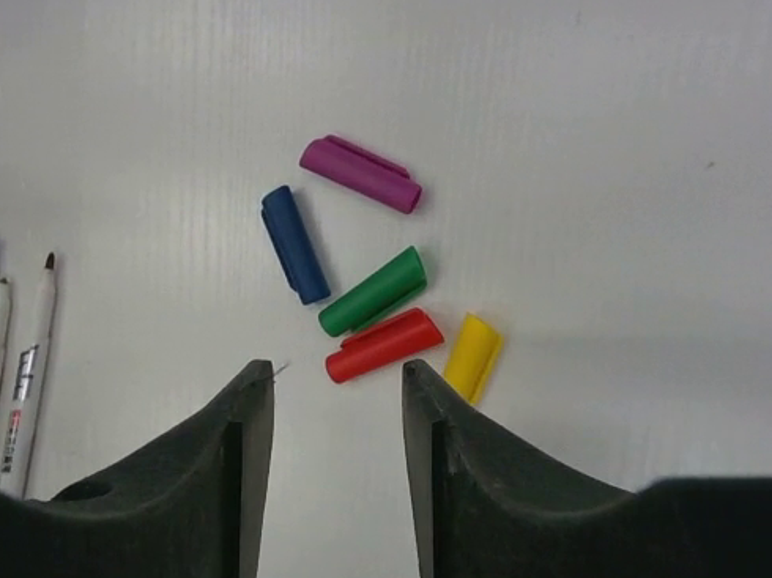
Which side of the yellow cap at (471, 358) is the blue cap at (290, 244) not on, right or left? right
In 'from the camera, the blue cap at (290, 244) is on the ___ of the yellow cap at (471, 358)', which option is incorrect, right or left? right
